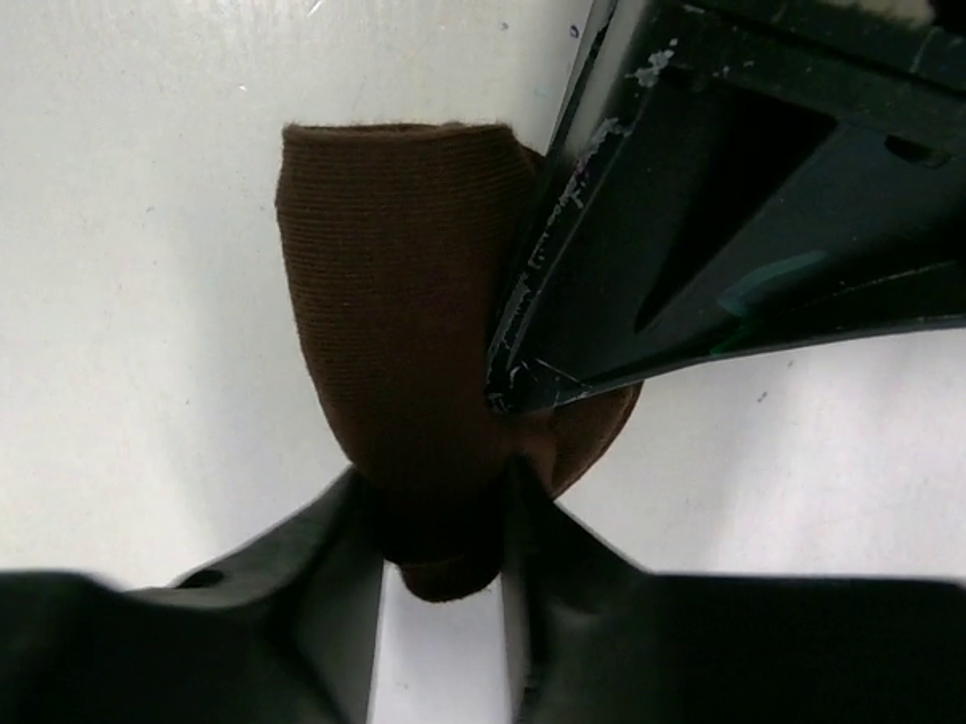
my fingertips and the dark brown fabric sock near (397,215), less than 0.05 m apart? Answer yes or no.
No
